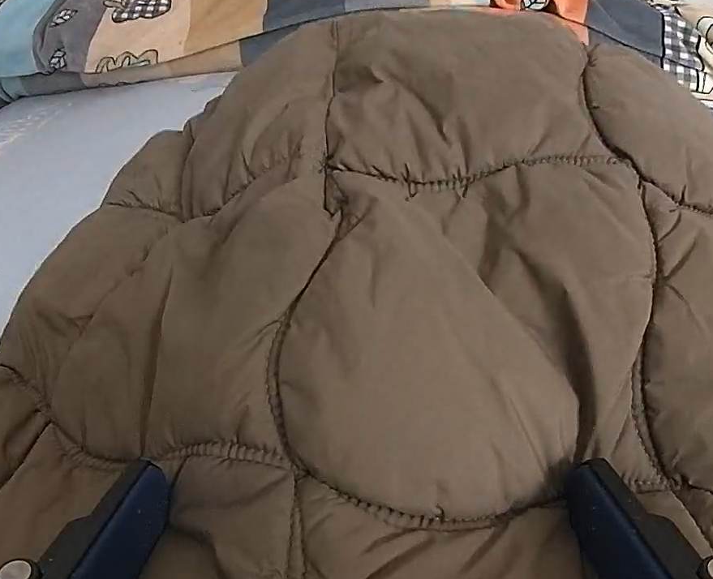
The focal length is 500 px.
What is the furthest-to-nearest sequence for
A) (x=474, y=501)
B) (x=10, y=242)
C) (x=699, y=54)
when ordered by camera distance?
(x=699, y=54) → (x=10, y=242) → (x=474, y=501)

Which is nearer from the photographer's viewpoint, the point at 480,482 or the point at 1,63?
the point at 480,482

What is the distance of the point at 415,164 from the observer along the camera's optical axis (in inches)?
5.88

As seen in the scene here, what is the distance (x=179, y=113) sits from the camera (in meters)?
0.54

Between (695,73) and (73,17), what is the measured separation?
839mm

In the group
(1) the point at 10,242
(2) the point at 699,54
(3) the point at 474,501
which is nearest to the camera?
(3) the point at 474,501

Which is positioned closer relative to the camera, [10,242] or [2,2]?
[10,242]

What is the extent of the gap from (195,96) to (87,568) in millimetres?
608

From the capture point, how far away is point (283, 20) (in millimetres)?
553

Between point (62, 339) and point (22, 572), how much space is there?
0.333 feet

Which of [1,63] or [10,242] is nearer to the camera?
[10,242]

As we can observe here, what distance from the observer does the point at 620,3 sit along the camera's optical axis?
507 millimetres

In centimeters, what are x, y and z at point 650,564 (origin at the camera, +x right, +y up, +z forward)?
(5.2, -4.7, 6.7)

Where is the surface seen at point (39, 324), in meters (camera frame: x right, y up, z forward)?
(-0.109, -0.010, 0.147)

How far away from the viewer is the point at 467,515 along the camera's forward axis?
0.344ft

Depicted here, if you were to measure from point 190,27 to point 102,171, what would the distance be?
260 mm

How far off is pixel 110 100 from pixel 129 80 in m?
0.05

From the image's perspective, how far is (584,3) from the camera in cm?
51.2

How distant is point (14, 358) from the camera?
146 mm

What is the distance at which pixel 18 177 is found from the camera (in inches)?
17.77

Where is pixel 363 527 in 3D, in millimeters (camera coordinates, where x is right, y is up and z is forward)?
(1, -54, 105)

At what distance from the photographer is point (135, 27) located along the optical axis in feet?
1.84

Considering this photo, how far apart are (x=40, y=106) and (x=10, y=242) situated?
44.3cm
